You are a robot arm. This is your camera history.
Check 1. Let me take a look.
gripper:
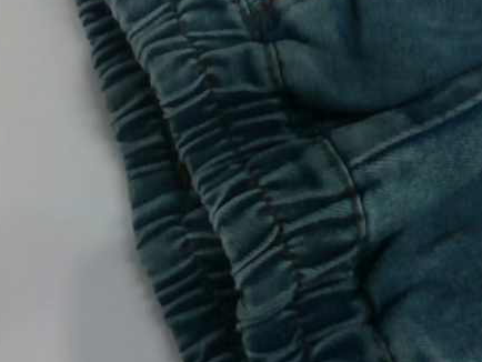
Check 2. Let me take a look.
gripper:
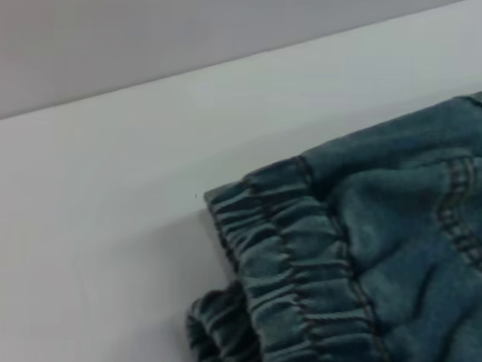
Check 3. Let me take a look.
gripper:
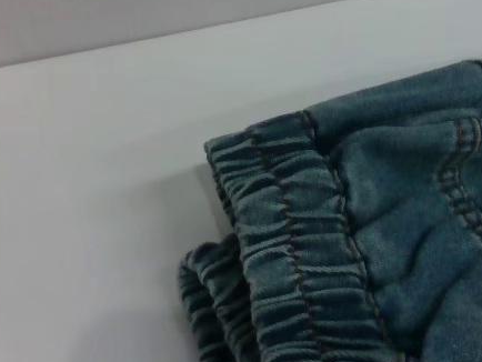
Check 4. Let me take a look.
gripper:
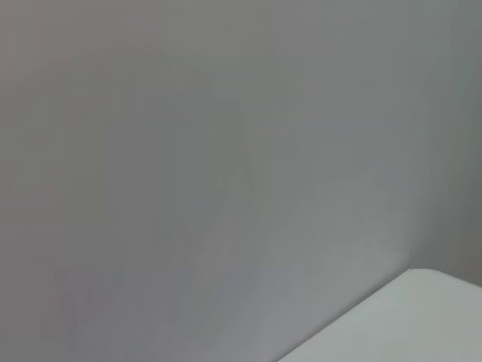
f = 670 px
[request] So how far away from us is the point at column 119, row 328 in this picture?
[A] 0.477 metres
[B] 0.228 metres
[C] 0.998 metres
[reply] [A]
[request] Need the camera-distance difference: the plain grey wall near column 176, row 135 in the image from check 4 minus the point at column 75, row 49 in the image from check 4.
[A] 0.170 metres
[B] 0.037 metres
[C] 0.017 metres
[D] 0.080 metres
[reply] [D]
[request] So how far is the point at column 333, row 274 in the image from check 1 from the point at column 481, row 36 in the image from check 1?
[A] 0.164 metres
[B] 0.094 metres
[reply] [B]
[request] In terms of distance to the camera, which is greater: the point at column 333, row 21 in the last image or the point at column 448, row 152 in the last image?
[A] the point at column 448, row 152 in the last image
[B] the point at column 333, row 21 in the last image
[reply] [A]
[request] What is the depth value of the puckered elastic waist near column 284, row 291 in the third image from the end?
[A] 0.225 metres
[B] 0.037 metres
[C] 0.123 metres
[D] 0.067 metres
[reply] [A]
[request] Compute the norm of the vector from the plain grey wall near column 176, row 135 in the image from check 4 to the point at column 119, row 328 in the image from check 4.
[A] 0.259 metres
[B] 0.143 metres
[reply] [B]
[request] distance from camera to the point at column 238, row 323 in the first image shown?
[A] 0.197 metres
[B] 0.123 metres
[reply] [A]
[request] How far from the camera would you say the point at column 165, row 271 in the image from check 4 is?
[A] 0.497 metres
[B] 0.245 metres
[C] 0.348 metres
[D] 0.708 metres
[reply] [A]
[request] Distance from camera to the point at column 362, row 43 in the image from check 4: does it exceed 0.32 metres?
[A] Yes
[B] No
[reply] [A]
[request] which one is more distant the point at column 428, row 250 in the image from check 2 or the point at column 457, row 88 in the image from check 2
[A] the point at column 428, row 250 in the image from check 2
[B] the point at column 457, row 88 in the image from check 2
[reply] [B]
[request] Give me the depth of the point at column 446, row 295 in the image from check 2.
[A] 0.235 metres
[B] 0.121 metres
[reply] [A]
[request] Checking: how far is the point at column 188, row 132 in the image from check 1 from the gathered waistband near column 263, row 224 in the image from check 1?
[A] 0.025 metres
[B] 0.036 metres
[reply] [B]
